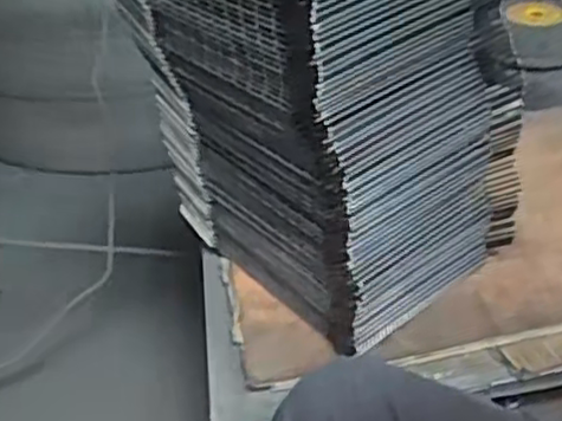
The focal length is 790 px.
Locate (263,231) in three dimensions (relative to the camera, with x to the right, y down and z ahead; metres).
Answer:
(-0.016, 0.019, 0.767)

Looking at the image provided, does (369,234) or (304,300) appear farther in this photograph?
(304,300)

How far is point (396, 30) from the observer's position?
0.62 m

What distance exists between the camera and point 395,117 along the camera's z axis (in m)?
0.65

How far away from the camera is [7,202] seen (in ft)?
6.19

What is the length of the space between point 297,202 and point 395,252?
0.10 m

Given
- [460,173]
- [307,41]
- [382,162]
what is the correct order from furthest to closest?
[460,173] → [382,162] → [307,41]

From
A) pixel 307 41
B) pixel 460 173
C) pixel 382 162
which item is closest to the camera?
pixel 307 41

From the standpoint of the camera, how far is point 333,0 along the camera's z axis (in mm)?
564

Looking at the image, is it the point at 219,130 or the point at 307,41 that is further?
the point at 219,130

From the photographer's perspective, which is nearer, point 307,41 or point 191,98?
point 307,41

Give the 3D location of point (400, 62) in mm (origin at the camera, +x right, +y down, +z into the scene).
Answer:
(98, -122, 640)

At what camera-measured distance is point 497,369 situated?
72.3 cm

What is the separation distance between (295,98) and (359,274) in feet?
0.57

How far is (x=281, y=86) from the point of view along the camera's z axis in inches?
24.02

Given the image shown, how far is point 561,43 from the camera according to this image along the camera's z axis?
1083mm

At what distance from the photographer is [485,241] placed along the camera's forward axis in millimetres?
799

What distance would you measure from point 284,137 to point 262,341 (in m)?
0.22

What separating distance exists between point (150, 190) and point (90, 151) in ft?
0.57

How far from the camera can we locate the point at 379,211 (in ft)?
2.19

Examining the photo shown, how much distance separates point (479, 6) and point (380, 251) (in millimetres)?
233

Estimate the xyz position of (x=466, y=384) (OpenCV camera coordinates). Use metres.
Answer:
(0.171, 0.161, 0.726)

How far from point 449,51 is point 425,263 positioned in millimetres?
201
